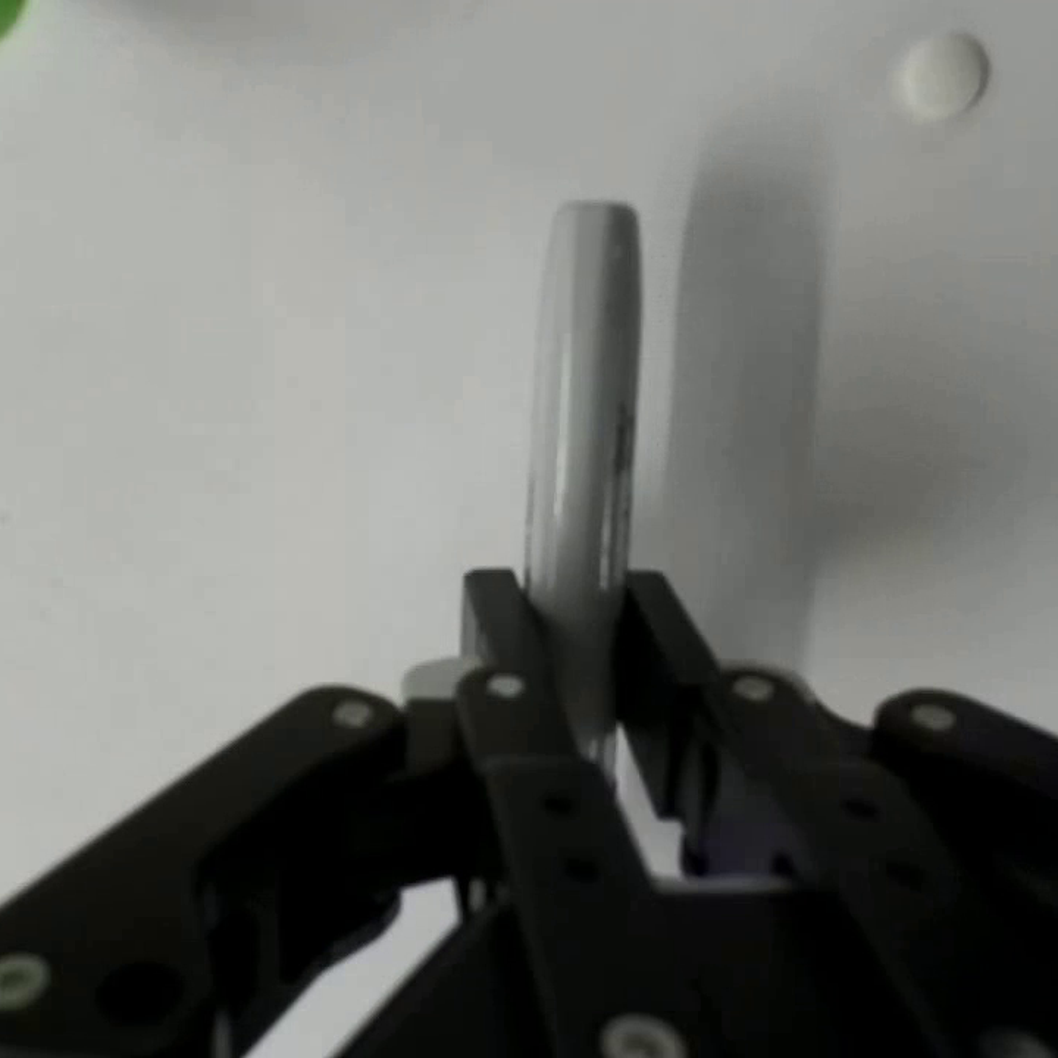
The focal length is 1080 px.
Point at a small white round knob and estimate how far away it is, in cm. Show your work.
Location: (939, 78)
Endpoints: (895, 93), (987, 62)
Span in the image = sqrt((987 - 895)^2 + (93 - 62)^2) = 97 px
Real span: about 1.5 cm
Depth = focal length * real span / span in the image = 1080 * 1.5 / 97 = 16.7 cm
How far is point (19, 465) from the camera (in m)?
0.18
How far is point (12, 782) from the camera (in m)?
0.20
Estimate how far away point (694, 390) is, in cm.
18.4
